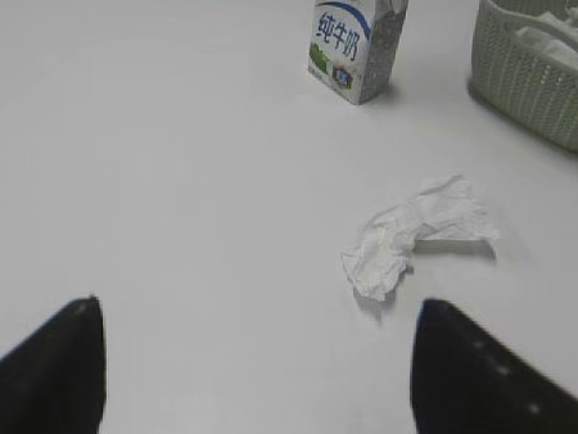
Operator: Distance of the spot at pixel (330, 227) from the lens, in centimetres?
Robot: approx. 45.0 centimetres
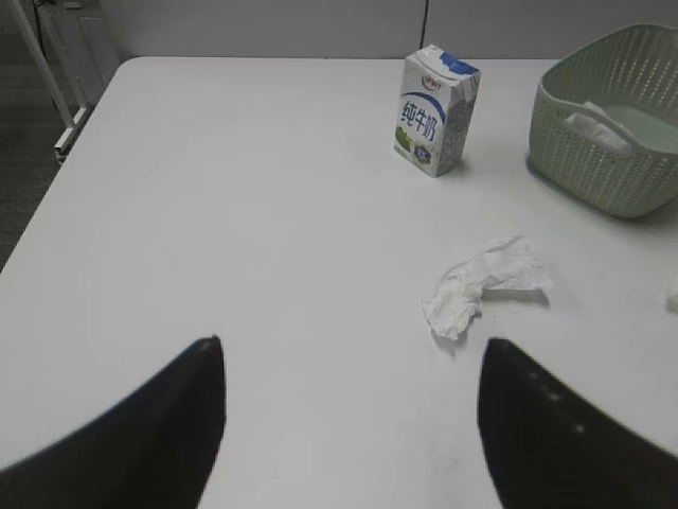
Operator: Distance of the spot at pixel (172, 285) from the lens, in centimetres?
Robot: approx. 44.1 centimetres
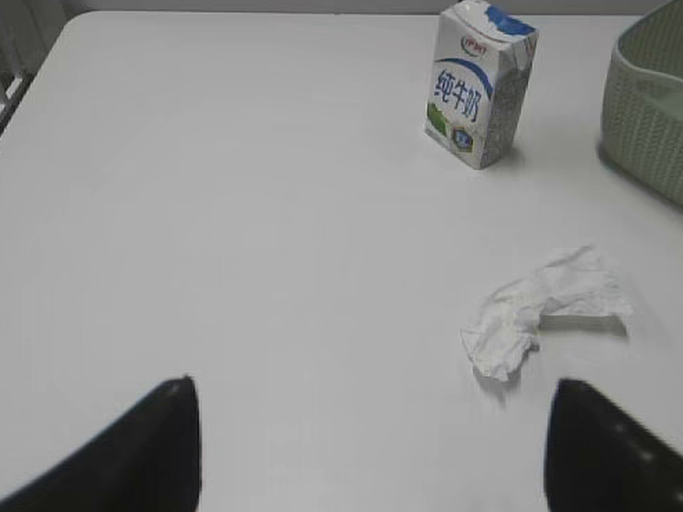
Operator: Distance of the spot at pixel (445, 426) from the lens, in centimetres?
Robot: approx. 38.5 centimetres
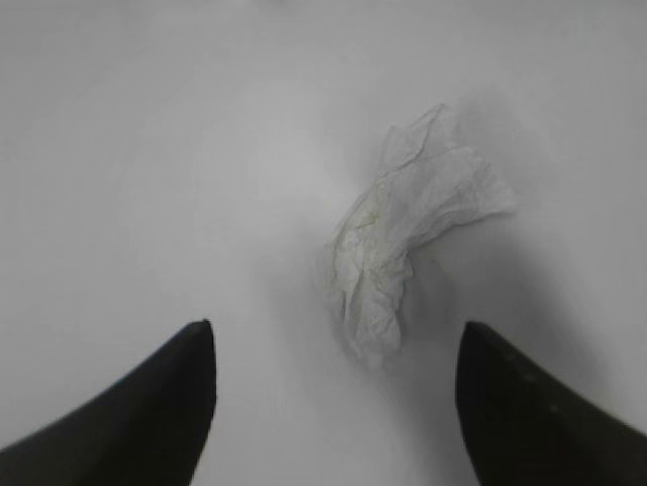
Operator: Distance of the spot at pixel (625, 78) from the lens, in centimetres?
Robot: approx. 24.3 centimetres
